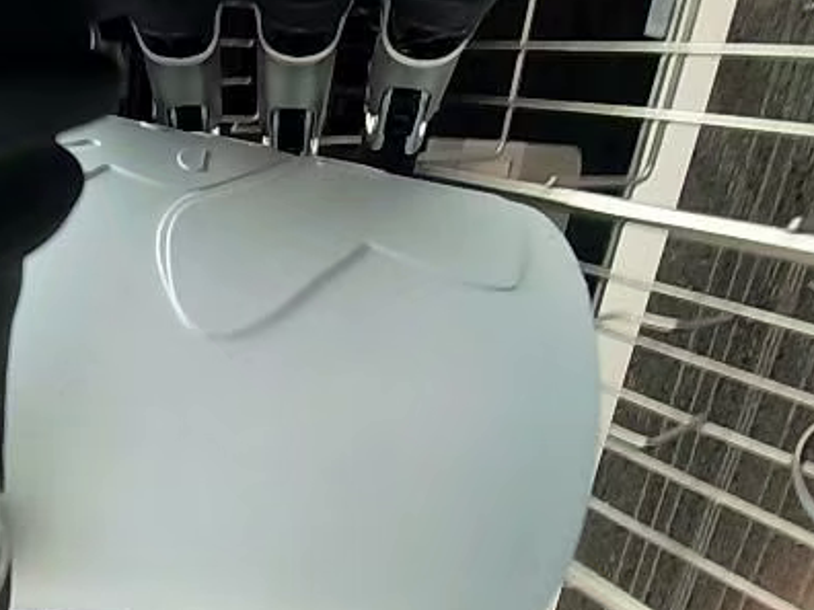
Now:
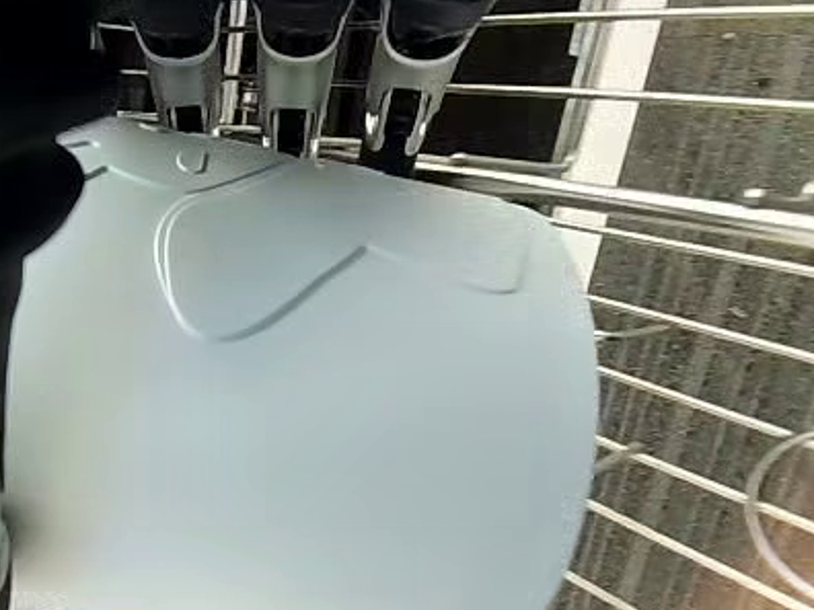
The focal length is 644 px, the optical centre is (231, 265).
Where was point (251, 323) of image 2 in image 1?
moved
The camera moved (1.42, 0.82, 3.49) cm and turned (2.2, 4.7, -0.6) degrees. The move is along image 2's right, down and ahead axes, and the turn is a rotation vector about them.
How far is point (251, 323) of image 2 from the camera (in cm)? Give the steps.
Match in image 1: it moved, so can't triangulate
Estimated depth ~ 10.7 cm
